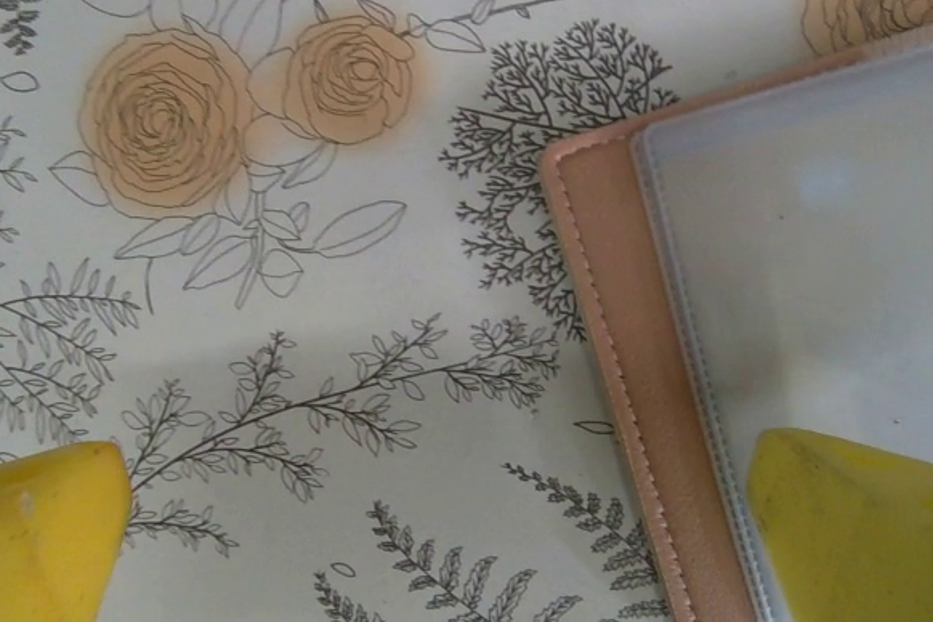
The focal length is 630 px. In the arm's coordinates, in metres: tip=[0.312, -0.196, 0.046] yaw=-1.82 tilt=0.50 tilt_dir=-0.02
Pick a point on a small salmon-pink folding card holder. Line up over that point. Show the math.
Small salmon-pink folding card holder: at (746, 228)
Spot straight below the gripper: (455, 415)
Offset right in the image ≈ 0.055 m
Offset up in the image ≈ 0.036 m
Image right, in the arm's axes = (cos(yaw), sin(yaw)) = (cos(-1.82), sin(-1.82)) = (-0.247, -0.969)
Image up, in the arm's axes = (-sin(yaw), cos(yaw)) = (0.969, -0.247)
Move = offset right × image right + offset up × image up = 0.055 × (-0.247, -0.969) + 0.036 × (0.969, -0.247) = (0.021, -0.062) m
Goal = tip + move = (0.312, -0.196) + (0.021, -0.062) = (0.333, -0.258) m
Distance to move = √(0.021² + (-0.062)²) = 0.065 m
Lined up before moving (within 0.02 m)? 0.065 ≥ 0.02, so no
